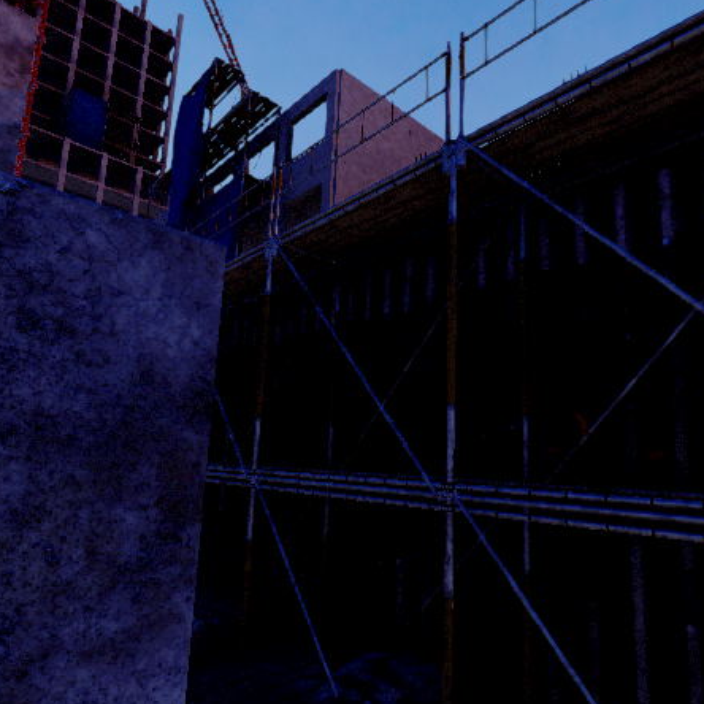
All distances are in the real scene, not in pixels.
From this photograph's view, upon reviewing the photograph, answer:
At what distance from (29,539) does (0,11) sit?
676 centimetres

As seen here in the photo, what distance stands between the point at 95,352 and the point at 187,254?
30cm

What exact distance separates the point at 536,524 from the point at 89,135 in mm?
75570

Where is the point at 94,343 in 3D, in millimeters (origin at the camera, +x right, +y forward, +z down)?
(-512, 1073, -16)

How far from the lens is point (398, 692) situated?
6.04 meters

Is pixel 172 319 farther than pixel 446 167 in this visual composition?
No

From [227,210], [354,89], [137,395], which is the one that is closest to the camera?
[137,395]

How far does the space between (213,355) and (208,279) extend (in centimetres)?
18

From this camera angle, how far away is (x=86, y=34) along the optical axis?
73.8 metres

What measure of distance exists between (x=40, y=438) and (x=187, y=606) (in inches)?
18.3

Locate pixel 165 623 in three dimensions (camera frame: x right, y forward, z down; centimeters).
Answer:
(-39, 108, 57)

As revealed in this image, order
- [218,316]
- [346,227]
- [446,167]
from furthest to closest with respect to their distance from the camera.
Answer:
[346,227], [446,167], [218,316]

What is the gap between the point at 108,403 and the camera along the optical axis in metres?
1.07

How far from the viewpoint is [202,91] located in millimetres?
27245

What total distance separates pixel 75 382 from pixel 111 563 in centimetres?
36

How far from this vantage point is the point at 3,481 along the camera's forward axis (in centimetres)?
95

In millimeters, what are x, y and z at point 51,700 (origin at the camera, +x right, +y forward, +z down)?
(-537, 944, 629)

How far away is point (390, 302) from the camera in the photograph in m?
8.78

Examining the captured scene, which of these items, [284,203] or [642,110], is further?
[284,203]

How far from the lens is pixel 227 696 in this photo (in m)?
6.28

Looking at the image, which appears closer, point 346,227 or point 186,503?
point 186,503

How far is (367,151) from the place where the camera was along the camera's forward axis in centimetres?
2147

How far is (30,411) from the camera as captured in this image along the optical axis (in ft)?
3.25
